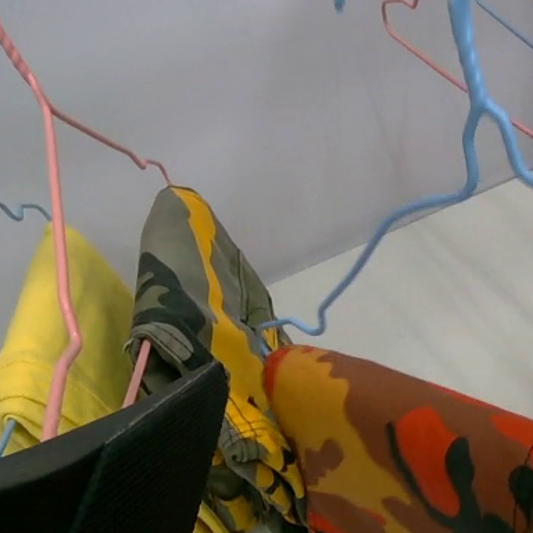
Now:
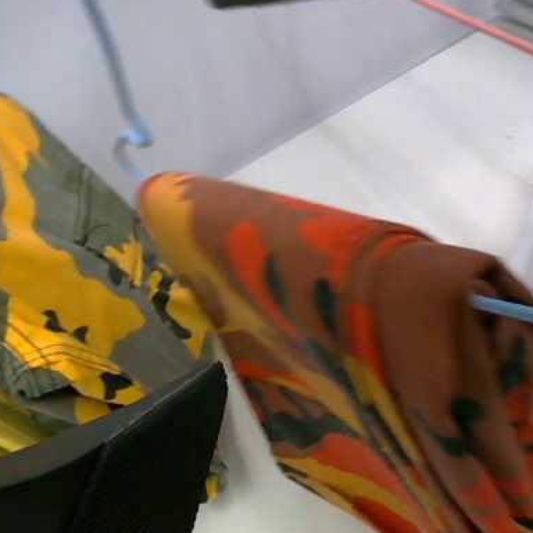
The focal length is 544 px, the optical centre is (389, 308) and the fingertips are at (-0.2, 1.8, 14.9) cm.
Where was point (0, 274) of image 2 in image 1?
[215, 351]
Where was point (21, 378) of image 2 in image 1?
[236, 445]
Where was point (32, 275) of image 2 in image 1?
[228, 351]
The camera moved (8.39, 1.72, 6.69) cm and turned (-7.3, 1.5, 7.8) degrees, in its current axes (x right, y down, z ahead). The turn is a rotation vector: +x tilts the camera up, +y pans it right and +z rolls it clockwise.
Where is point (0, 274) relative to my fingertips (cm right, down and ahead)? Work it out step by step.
Match in image 1: (215, 351)
Lens distortion: small
Corrected for the turn = (215, 351) rotated by (7.3, -1.5, -7.8) degrees = (203, 306)
Parallax in x = 203 − 0 = 203 px
Pixels from centre = 203 − 389 = -186 px
Depth = (focal length × move right − pixels from centre × move ahead) ÷ parallax = (544 × 8.39 − (-186) × 6.69) ÷ 203 = (4564.16 − (-1244.34)) ÷ 203 = 5808.5 ÷ 203 = 28.6 cm
Right of the camera ≈ -20.7 cm
Down from the camera ≈ -1.8 cm
From the fingertips = (right, down, depth) − fingertips = (-20.7, -1.8, 28.6) − (-0.2, 1.8, 14.9) = (-20.5, -3.6, 13.7) cm
Between the fingers? no
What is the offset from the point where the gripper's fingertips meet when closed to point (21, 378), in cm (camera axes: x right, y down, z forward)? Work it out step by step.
Match in image 1: (236, 445)
Lens distortion: small
Corrected for the turn = (236, 445) rotated by (7.3, -1.5, -7.8) degrees = (240, 394)
Parallax in x = 240 − 21 = 219 px
Pixels from centre = 240 − 389 = -149 px
Depth = (focal length × move right − pixels from centre × move ahead) ÷ parallax = (544 × 8.39 − (-149) × 6.69) ÷ 219 = (4564.16 − (-996.81)) ÷ 219 = 5560.97 ÷ 219 = 25.4 cm
Right of the camera ≈ -17.4 cm
Down from the camera ≈ 3.3 cm
From the fingertips = (right, down, depth) − fingertips = (-17.4, 3.3, 25.4) − (-0.2, 1.8, 14.9) = (-17.2, 1.5, 10.5) cm
Between the fingers? no
